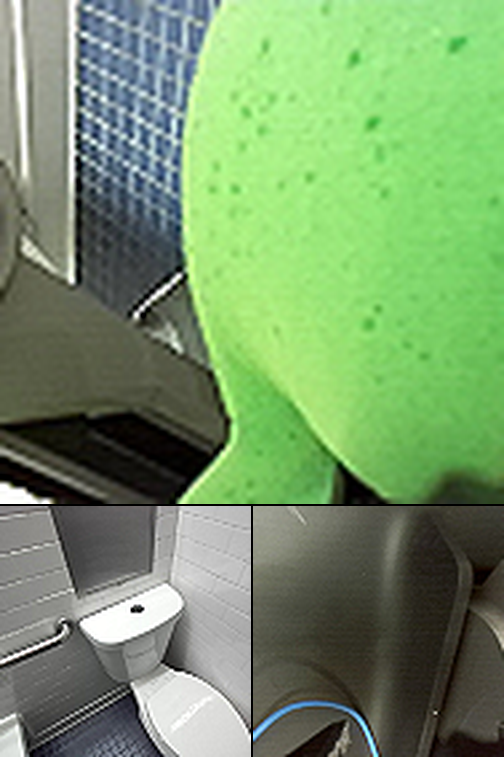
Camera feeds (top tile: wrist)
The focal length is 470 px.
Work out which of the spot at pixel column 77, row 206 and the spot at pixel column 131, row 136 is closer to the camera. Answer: the spot at pixel column 131, row 136
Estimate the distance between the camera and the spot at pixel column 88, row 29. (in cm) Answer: 95.7 cm
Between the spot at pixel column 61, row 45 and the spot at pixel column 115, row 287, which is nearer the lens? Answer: the spot at pixel column 61, row 45
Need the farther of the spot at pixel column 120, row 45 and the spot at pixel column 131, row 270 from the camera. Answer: the spot at pixel column 131, row 270
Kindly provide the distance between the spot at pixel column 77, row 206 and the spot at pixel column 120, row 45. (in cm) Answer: 42.9 cm
